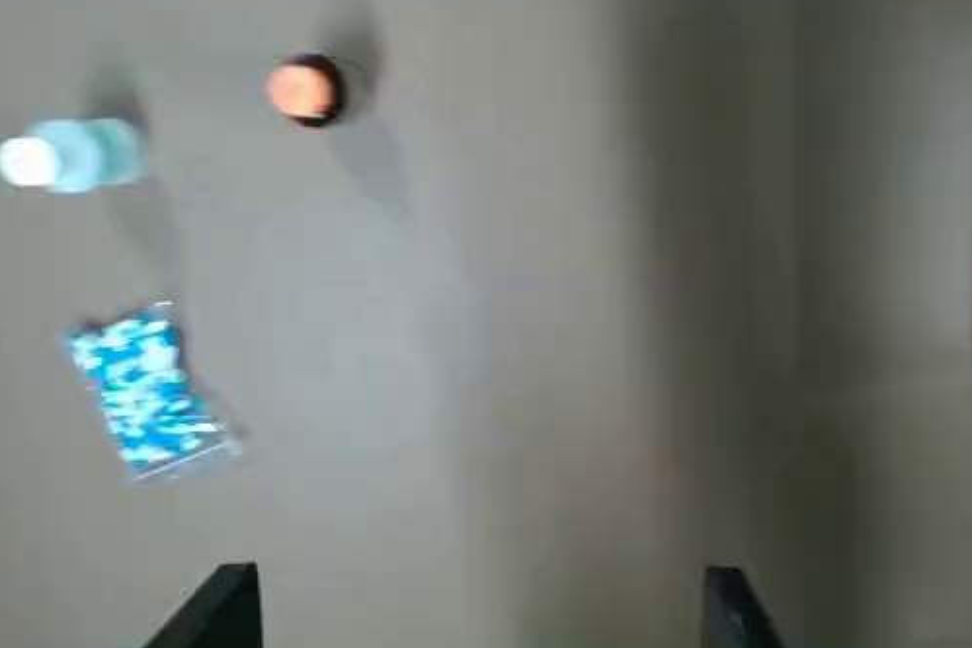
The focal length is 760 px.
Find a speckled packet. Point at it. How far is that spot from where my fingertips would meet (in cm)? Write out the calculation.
Where the fingertips would meet: at (486, 578), depth ≈ 15.6 cm
Speckled packet: at (164, 430), depth ≈ 61.4 cm
Forward = object depth − fingertip depth = 61.4 − 15.6 = 45.8 cm
Right of the fingertips ≈ -28.6 cm
Down from the fingertips ≈ 2.9 cm
Straight-line distance = √(forward² + right² + down²) = √(45.8² + (-28.6)² + 2.9²) = 54.1 cm
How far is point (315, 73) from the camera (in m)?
0.478
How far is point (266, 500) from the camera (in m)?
0.636
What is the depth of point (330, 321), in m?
0.594
